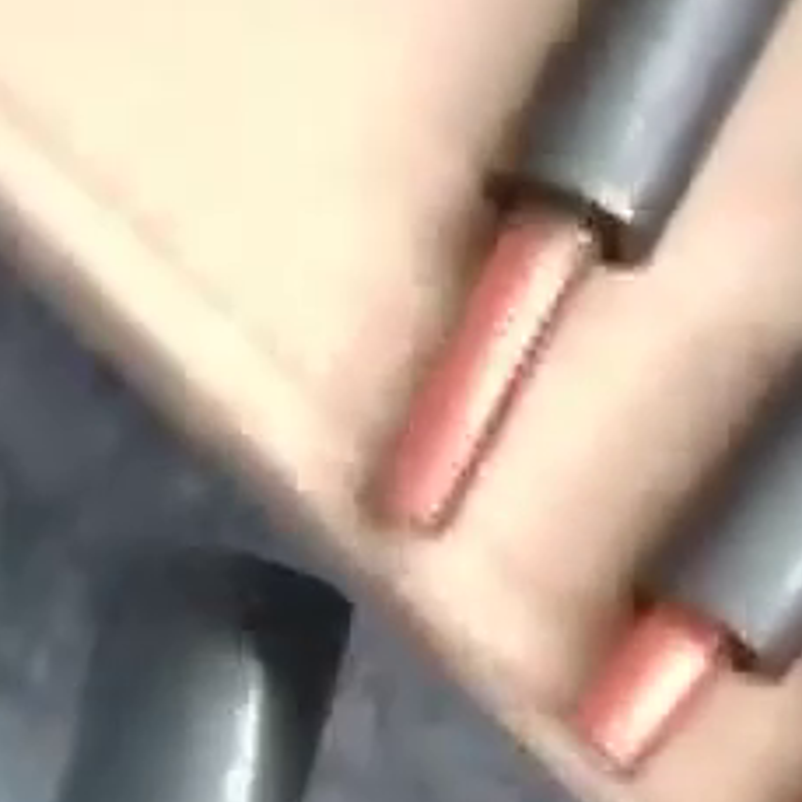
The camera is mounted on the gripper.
At what distance from the camera does the copper bolt seen at [544, 253] appear, in cm? Answer in JSON.

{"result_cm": 14.4}

In this picture, how far from the camera is the cardboard box, in cm? Answer in JSON.

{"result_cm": 14.9}

need distance the cardboard box seen at [215, 61] to the copper bolt seen at [544, 253]
(in cm) Answer in JSON.

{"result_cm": 3.6}

How long is it, the copper bolt seen at [544, 253], in cm? Answer in JSON.

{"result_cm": 3.2}

